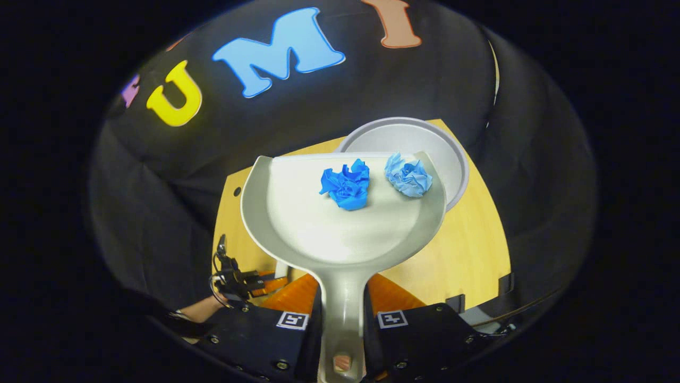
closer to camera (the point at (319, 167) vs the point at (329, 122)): point at (319, 167)
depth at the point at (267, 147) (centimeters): 62.8
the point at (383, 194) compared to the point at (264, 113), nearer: point at (383, 194)
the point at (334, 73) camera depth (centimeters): 36.8
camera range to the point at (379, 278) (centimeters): 11.7
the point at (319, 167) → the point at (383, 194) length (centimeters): 7.9
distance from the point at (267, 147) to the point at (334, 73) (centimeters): 42.0
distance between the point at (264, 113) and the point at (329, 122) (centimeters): 23.2
